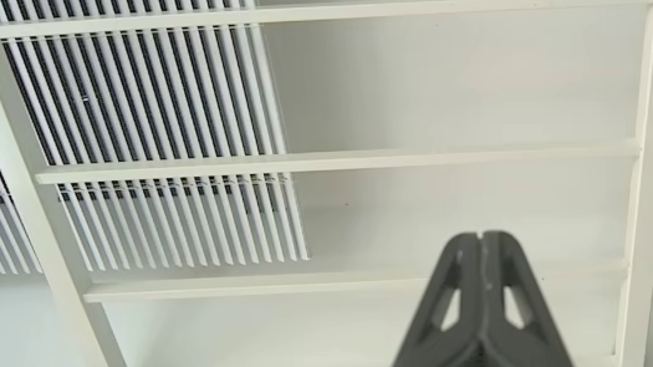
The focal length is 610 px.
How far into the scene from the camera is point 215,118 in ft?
2.810

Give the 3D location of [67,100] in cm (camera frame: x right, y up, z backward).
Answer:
(-32.8, 10.8, -88.3)

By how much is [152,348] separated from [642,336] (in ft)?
2.674

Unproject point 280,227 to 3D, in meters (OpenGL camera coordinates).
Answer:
(-0.063, -0.065, -0.934)

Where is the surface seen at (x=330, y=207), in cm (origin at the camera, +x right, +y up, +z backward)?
(1.1, -4.3, -111.8)

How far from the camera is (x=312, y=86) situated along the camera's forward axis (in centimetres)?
104.0

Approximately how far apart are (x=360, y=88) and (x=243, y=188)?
0.869 ft

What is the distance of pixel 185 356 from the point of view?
1100mm

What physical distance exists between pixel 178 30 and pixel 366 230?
1.535 feet

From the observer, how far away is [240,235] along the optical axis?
952 mm

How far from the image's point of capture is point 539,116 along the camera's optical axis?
98.5cm

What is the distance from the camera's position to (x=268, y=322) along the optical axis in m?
1.087

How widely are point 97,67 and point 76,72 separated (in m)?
0.029

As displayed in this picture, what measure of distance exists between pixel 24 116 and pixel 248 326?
1.528 ft

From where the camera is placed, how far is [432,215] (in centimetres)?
108.6

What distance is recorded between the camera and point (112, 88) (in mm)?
864

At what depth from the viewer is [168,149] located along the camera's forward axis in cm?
88.9

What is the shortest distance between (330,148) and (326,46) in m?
0.178
